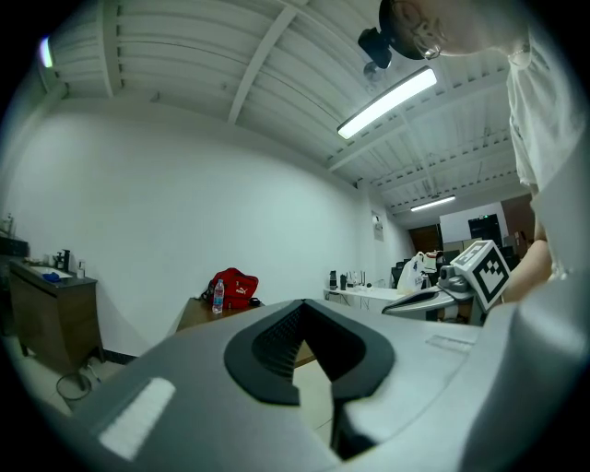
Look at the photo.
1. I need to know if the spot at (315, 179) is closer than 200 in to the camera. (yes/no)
Yes
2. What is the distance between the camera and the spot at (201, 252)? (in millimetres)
About 1037 mm.
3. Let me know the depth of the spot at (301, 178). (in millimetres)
It's about 1881 mm away.
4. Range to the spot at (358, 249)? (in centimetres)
I'd say 244.7 cm.
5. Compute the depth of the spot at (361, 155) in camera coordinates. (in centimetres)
Somewhere near 212.1 cm.
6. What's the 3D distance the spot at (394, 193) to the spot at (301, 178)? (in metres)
Somewhere around 2.898 m.
